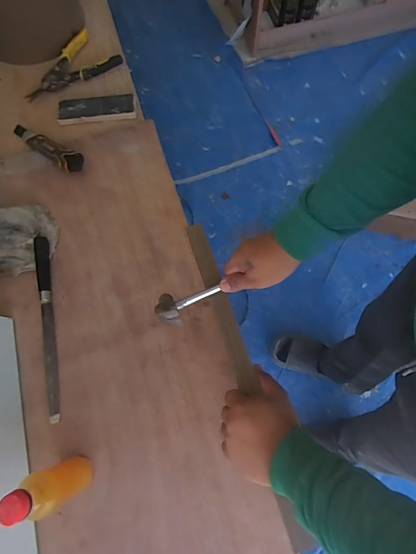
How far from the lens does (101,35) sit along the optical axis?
0.851 metres

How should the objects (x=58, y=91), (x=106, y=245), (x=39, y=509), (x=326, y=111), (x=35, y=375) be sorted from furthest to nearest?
(x=326, y=111) > (x=58, y=91) > (x=106, y=245) > (x=35, y=375) > (x=39, y=509)

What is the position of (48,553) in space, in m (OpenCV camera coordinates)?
(-0.227, 0.393, 0.473)

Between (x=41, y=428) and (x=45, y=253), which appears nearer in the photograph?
(x=41, y=428)

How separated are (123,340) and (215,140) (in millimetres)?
1170

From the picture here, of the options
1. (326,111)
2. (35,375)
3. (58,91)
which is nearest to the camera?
(35,375)

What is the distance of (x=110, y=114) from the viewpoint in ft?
2.466

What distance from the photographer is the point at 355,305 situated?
47.68 inches

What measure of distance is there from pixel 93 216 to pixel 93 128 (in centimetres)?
23.7

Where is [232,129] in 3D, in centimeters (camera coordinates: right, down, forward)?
(11.1, -66.1, 149.6)

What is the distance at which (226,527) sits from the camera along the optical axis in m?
0.483

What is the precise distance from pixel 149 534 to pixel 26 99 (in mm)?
920

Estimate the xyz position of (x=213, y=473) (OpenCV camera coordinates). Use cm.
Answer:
(0.8, 30.1, 50.8)

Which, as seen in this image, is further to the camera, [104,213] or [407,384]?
[104,213]

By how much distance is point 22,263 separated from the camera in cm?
62.8

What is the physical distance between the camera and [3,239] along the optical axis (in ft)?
2.075

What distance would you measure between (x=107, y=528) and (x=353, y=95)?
5.893ft

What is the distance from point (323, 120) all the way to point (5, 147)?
128.5 cm

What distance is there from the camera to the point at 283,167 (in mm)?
1418

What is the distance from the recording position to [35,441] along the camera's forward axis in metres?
0.527

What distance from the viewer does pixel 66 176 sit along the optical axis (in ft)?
2.278

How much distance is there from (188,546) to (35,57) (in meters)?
1.087

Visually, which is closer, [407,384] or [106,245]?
[407,384]
